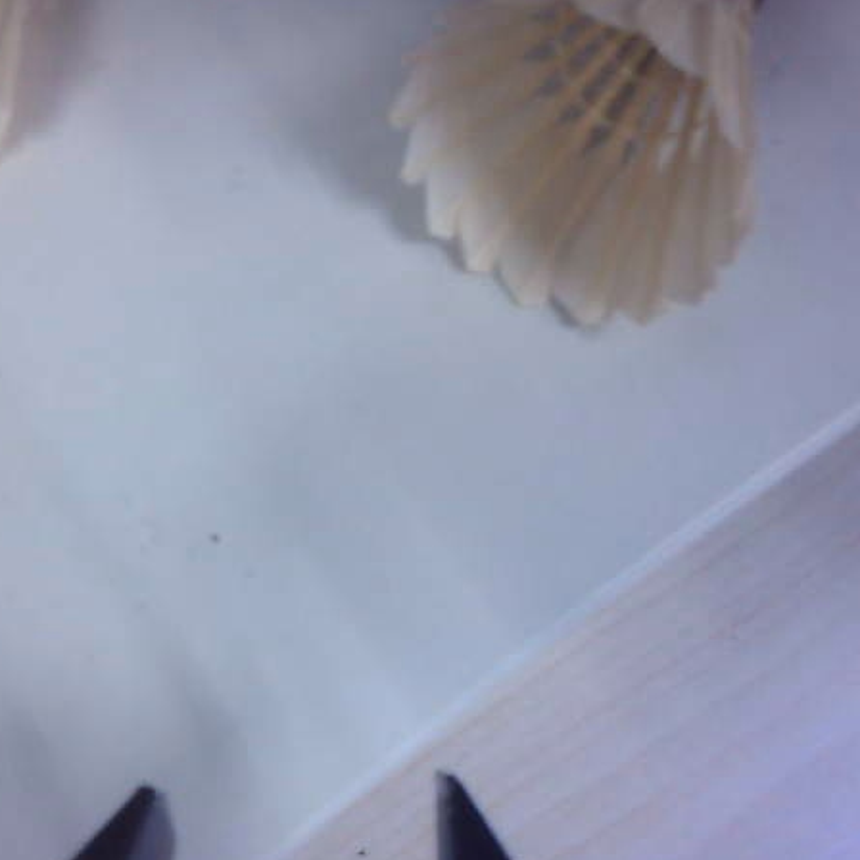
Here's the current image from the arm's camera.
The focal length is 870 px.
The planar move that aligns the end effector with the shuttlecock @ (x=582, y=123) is 5 cm to the right and 5 cm up.
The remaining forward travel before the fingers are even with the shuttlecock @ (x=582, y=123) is 13 cm.
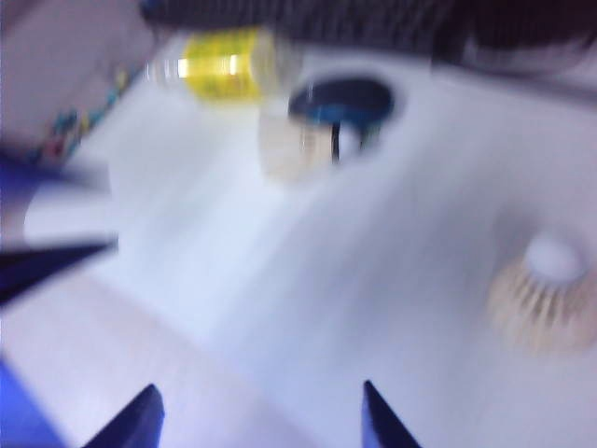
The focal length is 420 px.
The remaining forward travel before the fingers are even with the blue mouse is 30 cm.
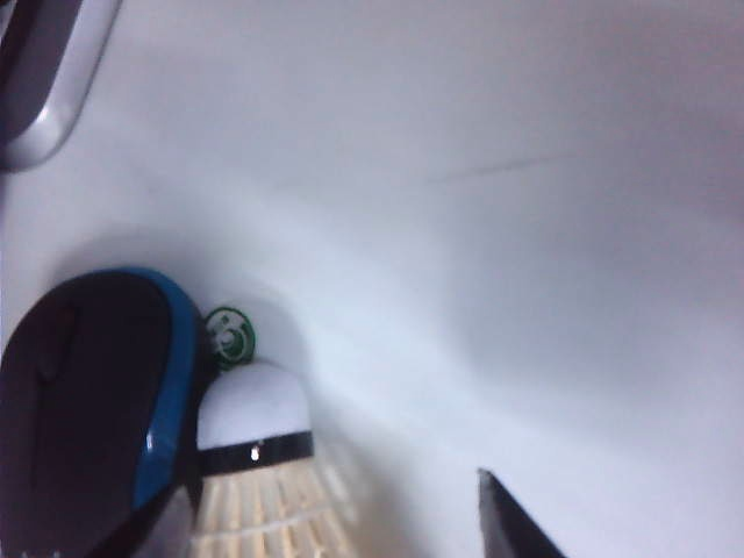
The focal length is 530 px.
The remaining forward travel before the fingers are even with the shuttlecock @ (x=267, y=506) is 1 cm.
